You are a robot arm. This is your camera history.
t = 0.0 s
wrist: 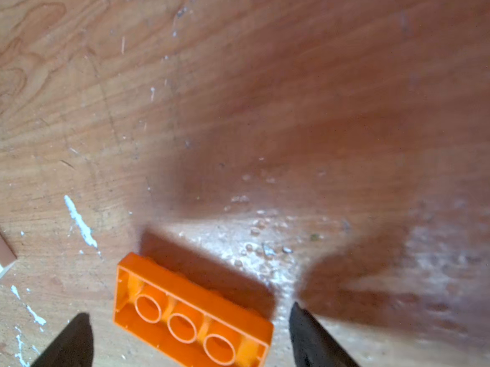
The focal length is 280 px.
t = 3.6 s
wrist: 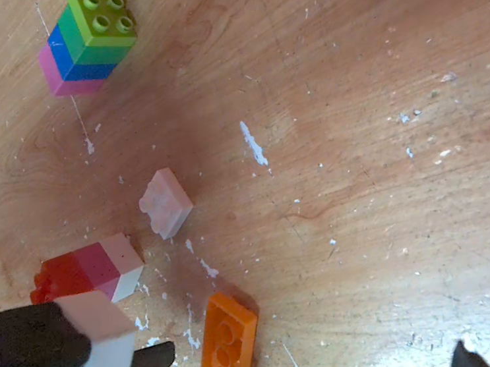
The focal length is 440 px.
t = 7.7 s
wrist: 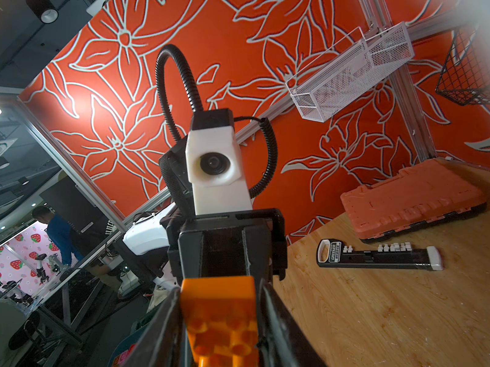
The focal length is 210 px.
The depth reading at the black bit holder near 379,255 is 58.1 centimeters.
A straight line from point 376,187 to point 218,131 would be 70.4 centimeters long.
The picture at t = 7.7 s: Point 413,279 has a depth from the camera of 51.6 centimeters.
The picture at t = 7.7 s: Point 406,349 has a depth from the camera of 43.2 centimeters.
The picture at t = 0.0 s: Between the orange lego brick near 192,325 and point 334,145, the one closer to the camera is point 334,145.
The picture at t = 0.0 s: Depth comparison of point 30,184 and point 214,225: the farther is point 30,184.
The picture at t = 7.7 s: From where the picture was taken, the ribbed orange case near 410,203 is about 60.0 centimeters away.
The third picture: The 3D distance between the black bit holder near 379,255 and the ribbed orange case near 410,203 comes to 15.5 centimeters.
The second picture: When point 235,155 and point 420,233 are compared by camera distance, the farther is point 235,155.
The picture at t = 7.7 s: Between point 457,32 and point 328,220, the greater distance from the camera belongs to point 328,220.
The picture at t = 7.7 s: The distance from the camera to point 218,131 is 16.1 centimeters.
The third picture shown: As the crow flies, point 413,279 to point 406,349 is 14.3 centimeters.
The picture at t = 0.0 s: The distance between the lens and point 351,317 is 10.6 centimeters.
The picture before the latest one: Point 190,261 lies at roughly 30.9 centimeters from the camera.
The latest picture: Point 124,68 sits 56.8 centimeters from the camera.
